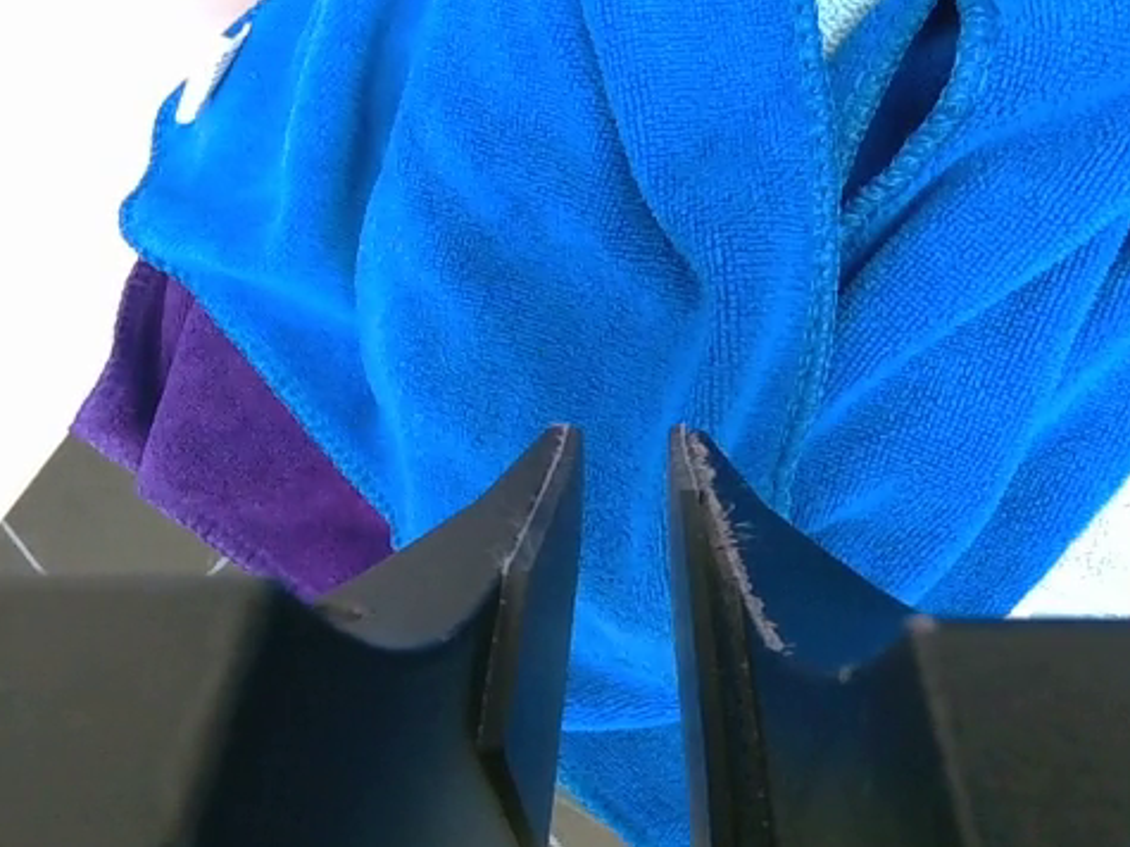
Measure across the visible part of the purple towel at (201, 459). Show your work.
True span ≈ 3.8 cm
Edge pixels: (151, 503), (274, 398)
Span in pixels = sqrt((274 - 151)^2 + (503 - 398)^2) = 162 px
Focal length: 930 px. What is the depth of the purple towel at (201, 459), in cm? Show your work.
Distance = focal length * true span / span in pixels = 930 * 3.8 / 162 = 21.8 cm
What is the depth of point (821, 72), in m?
0.157
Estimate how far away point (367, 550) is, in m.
0.246
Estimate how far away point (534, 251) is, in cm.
19.1
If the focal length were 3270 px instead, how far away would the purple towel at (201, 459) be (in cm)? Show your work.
Distance = focal length * true span / span in pixels = 3270 * 3.8 / 162 = 76.7 cm
